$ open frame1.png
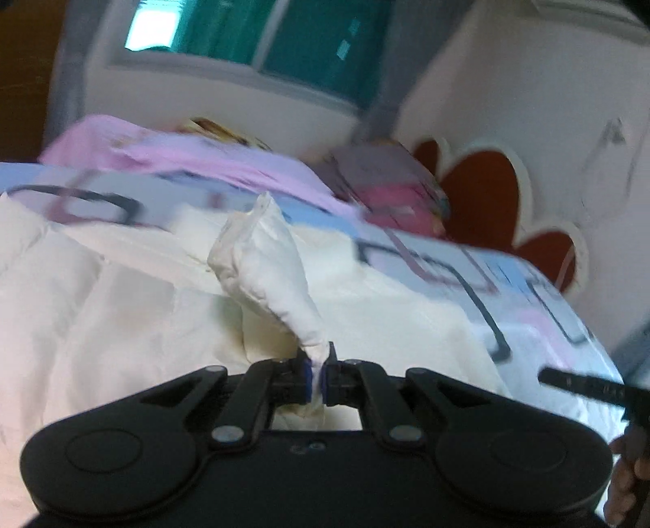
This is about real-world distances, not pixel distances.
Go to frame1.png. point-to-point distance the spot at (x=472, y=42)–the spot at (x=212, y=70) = 5.4ft
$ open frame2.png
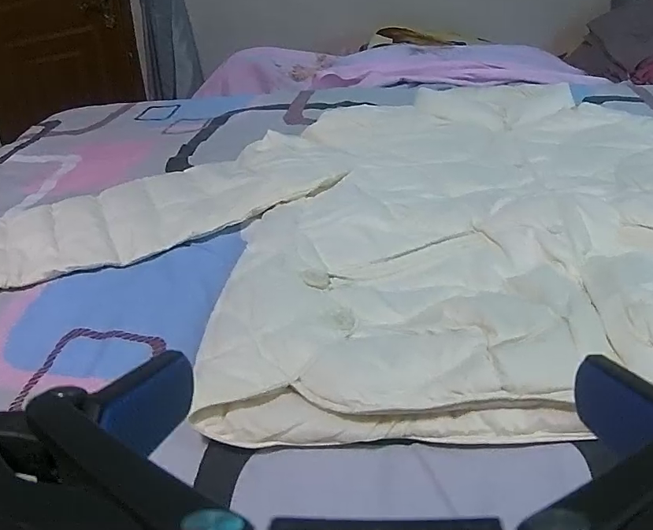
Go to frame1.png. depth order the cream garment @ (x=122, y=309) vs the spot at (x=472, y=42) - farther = The spot at (x=472, y=42)
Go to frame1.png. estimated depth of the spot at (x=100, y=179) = 1.2ft
